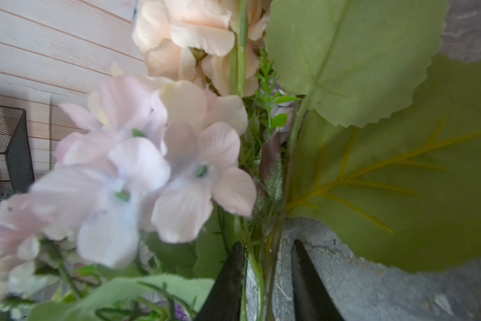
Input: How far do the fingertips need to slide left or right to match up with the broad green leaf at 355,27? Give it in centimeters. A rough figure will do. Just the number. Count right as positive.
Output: +4
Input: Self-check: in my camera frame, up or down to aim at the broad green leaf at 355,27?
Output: up
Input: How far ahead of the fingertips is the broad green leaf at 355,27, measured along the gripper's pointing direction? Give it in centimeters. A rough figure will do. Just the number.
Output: 3
